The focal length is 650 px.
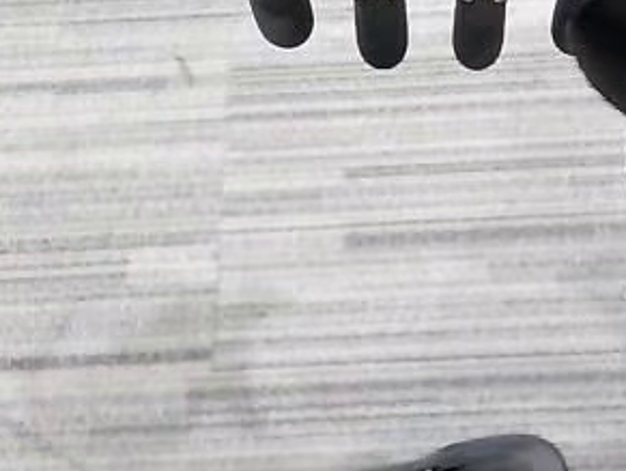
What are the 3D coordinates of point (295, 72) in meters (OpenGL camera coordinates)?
(-0.015, 0.164, -0.667)

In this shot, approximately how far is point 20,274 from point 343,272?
29.8cm

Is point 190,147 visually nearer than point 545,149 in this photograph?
No

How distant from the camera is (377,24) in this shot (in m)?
0.187

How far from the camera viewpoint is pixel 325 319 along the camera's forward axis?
591 mm

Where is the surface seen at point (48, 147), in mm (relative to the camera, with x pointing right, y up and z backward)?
(-250, 87, -702)

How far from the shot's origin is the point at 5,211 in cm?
69.2

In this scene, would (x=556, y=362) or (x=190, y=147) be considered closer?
(x=556, y=362)

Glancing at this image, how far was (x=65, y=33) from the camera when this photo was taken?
741mm

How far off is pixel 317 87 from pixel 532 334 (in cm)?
31.9

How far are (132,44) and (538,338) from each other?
0.505 meters

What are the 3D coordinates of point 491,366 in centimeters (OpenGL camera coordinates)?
(15.3, -11.3, -54.4)

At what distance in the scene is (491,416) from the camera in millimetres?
534

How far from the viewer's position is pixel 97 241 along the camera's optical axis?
2.169ft

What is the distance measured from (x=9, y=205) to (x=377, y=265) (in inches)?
14.08

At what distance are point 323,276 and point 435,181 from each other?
0.444 ft

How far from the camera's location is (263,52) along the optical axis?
0.681 metres

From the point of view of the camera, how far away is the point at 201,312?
2.032 feet

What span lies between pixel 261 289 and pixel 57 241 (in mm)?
201

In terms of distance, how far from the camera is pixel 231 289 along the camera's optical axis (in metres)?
0.619
